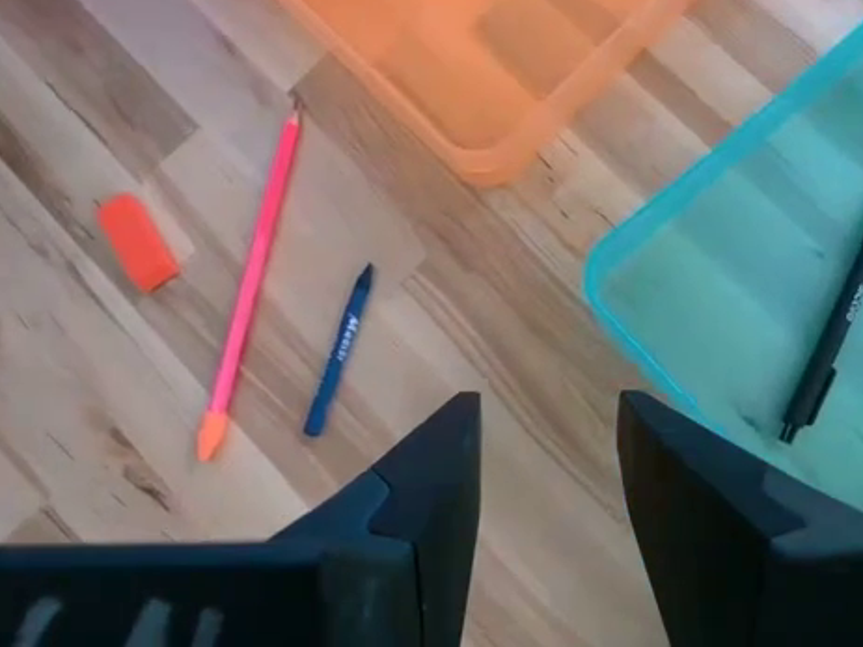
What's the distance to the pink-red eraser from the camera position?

About 31.1 centimetres

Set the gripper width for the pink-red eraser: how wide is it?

About 2.7 centimetres

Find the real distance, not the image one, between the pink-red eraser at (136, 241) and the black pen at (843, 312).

About 35.5 centimetres

